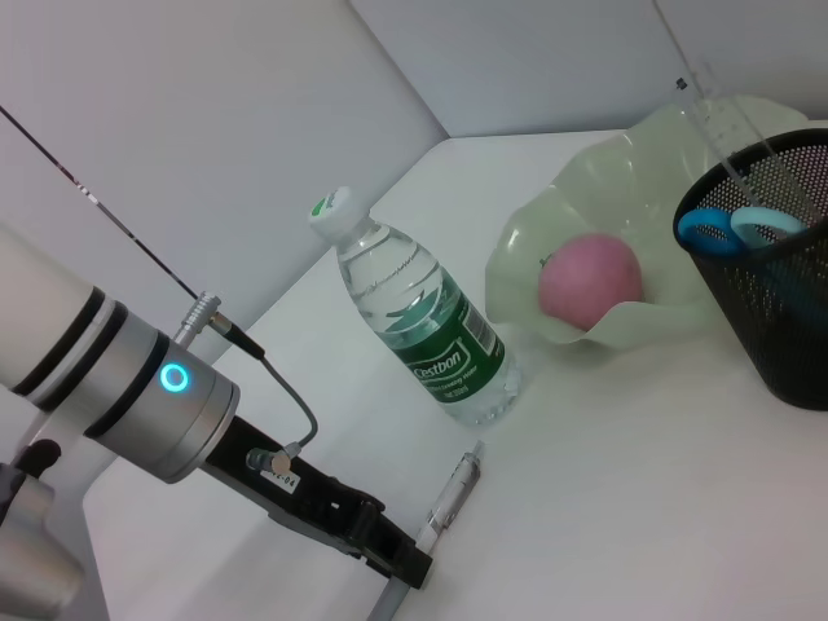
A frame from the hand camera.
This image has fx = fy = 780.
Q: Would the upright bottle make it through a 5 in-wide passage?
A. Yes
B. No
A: A
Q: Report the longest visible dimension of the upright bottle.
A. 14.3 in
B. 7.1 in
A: B
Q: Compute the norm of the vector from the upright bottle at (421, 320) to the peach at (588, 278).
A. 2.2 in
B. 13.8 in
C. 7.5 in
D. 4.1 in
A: D
